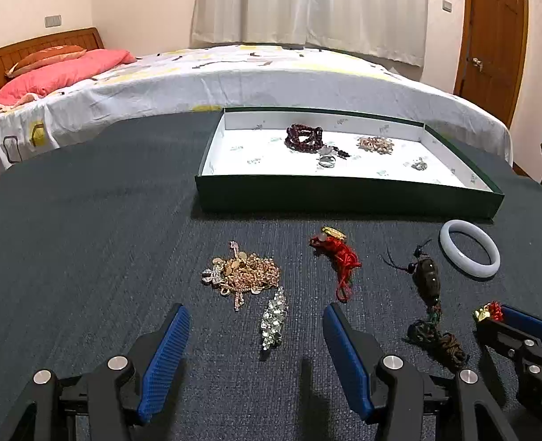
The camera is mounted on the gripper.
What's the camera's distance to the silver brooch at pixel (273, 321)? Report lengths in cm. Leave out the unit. 14.3
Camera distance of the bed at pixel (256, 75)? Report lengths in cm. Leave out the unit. 53.2
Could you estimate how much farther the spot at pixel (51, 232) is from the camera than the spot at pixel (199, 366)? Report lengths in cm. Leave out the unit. 7.4
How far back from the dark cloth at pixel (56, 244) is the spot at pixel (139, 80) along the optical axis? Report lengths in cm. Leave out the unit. 35.8
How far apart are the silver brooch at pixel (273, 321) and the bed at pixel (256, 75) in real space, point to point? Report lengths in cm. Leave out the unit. 53.7
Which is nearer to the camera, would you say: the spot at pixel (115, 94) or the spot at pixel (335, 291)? spot at pixel (335, 291)
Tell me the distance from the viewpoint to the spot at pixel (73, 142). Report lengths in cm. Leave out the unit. 58.0
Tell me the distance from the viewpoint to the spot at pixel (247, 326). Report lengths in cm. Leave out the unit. 14.6
